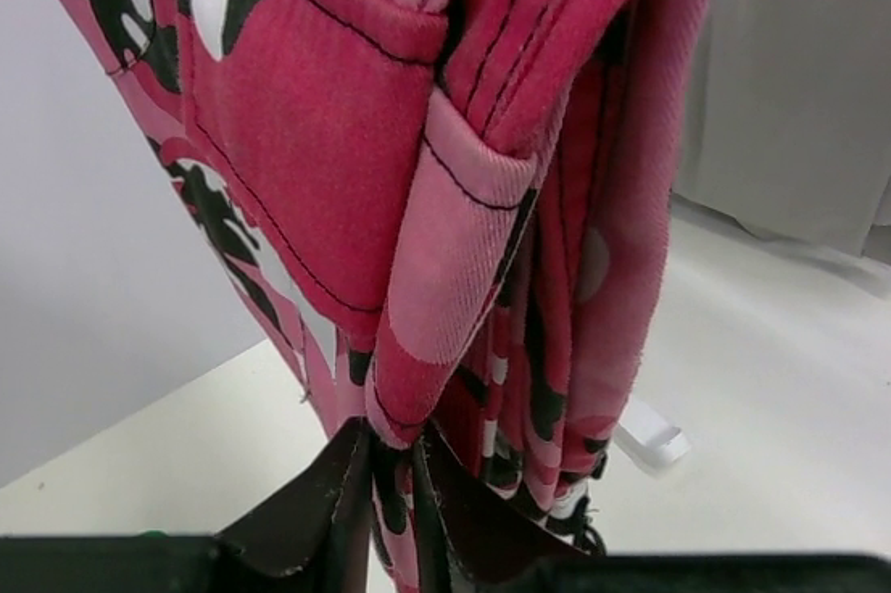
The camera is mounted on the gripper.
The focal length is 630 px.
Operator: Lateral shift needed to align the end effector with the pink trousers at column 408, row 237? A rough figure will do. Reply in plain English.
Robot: To line the gripper up with the pink trousers at column 408, row 237, it needs to move 3 millimetres right.
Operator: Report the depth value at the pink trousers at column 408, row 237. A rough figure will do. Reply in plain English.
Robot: Measured from the camera, the pink trousers at column 408, row 237 is 102 millimetres away.
